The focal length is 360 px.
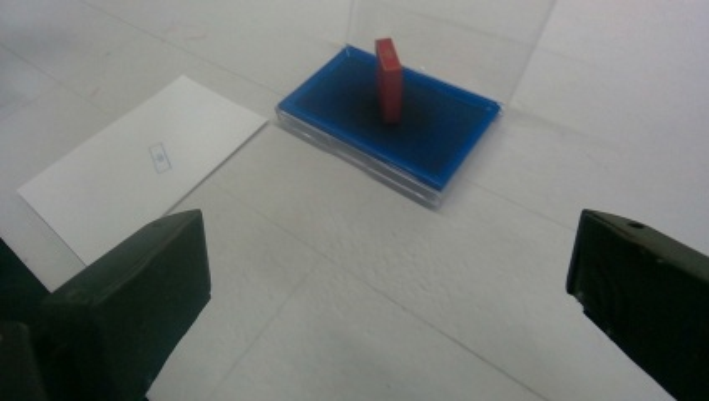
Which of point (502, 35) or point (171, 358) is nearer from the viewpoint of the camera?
point (171, 358)

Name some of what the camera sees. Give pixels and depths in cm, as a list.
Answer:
- upright block [387,79]: 21.2 cm

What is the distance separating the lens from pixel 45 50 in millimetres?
352

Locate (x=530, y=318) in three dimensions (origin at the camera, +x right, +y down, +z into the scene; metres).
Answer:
(0.090, 0.059, 0.182)

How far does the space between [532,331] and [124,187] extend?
0.27 meters

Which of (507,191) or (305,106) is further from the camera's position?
(305,106)

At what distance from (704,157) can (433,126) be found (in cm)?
17.1

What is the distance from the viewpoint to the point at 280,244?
215 millimetres

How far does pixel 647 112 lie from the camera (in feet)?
0.83

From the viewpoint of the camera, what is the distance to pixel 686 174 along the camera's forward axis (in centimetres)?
22.3

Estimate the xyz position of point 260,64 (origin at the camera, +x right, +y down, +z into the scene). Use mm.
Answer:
(-81, -119, 315)

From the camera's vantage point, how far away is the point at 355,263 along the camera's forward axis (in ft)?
0.67

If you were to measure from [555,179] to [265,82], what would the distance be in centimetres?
23.0

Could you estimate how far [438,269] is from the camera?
20.0 cm

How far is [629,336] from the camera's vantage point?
7.3 centimetres

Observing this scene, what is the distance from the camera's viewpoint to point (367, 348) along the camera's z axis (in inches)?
7.06

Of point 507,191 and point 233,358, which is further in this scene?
point 507,191

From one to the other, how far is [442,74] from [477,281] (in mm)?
173
